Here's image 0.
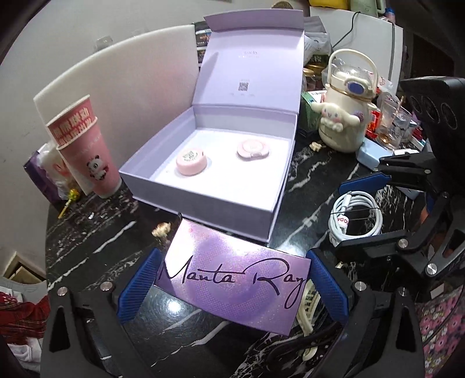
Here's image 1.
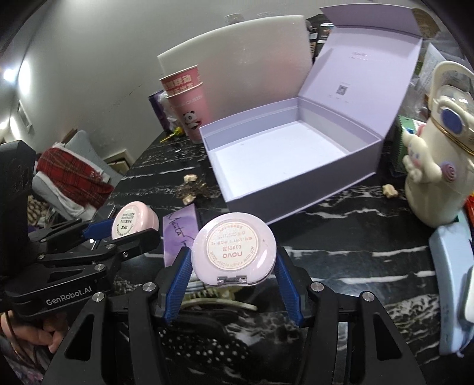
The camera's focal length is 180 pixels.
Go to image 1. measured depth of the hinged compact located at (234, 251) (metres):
0.110
